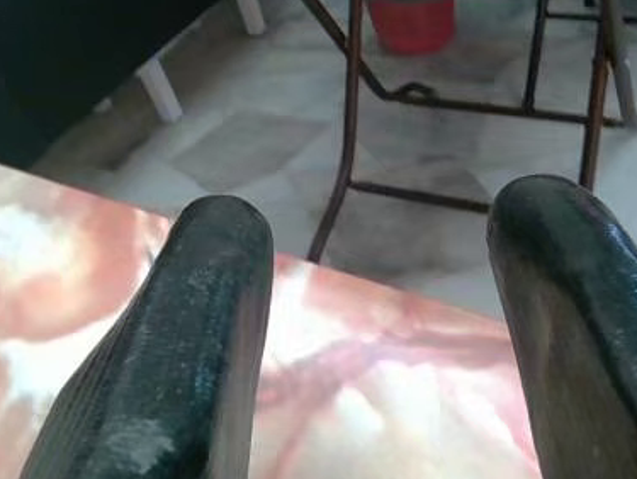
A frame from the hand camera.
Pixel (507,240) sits 0.098 m from the camera.
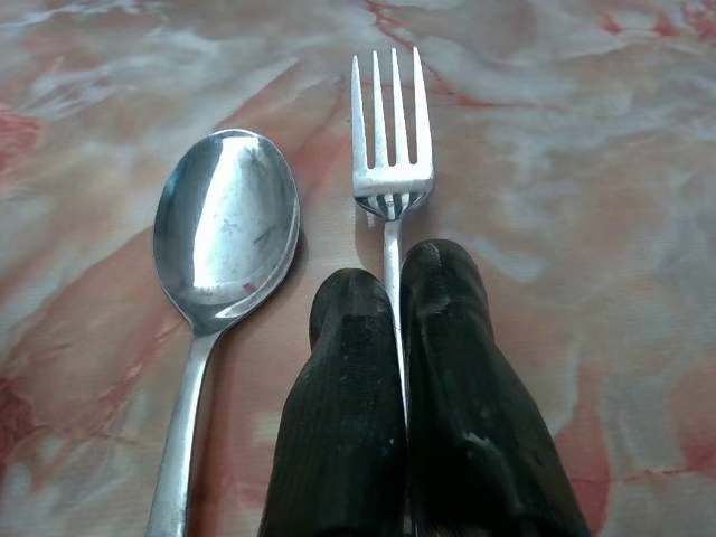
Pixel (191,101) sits 0.174 m from the camera.
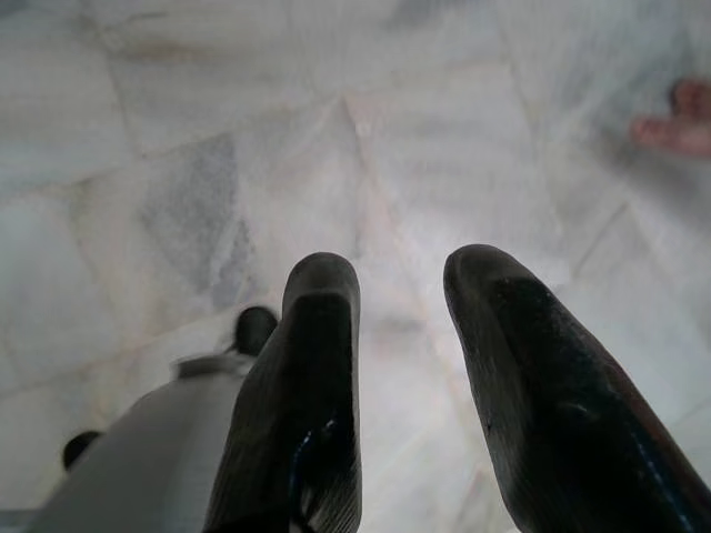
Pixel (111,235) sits 0.602 m from the camera.
